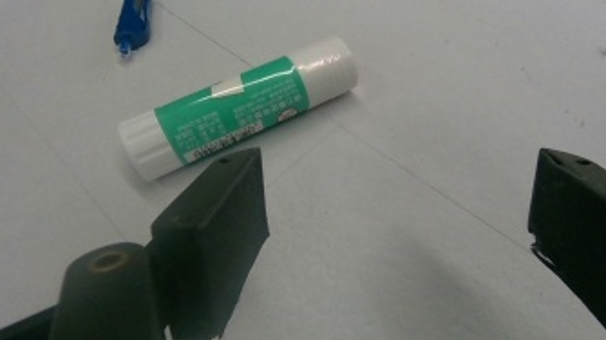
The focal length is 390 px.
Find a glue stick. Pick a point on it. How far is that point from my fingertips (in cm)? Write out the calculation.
Where the fingertips would meet: pixel (394, 174), depth ~ 11.2 cm
Glue stick: pixel (172, 136), depth ~ 14.8 cm
Ahead = object depth - fingertip depth = 14.8 - 11.2 = 3.6 cm
Right of the fingertips ~ -8.0 cm
Down from the fingertips ~ -1.2 cm
Distance = sqrt(ahead**2 + right**2 + down**2) = sqrt(3.6**2 + (-8.0)**2 + (-1.2)**2) = 8.9 cm
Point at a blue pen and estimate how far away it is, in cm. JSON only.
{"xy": [132, 28], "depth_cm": 21.0}
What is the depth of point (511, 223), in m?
0.146
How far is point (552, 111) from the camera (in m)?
0.180
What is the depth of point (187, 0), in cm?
24.1
